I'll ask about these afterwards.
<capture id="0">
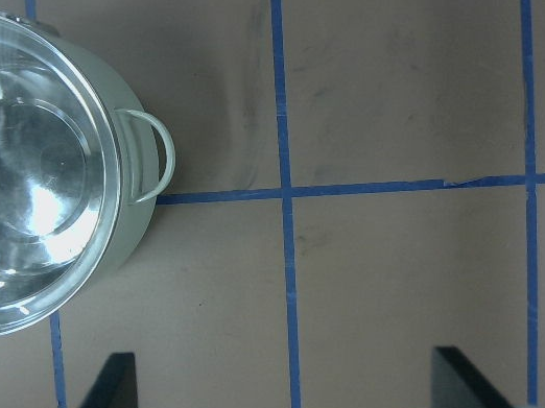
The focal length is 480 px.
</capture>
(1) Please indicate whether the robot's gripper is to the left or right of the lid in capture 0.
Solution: Right.
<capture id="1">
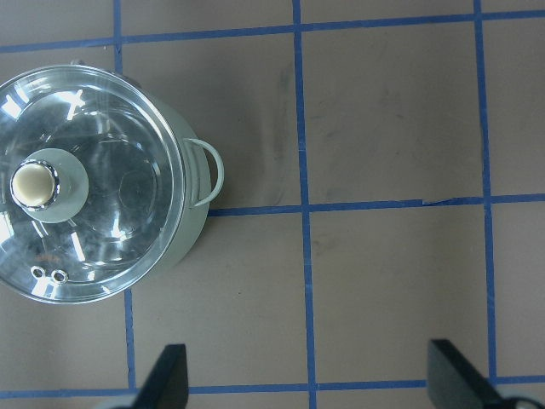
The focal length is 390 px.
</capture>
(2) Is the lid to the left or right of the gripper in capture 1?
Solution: Left.
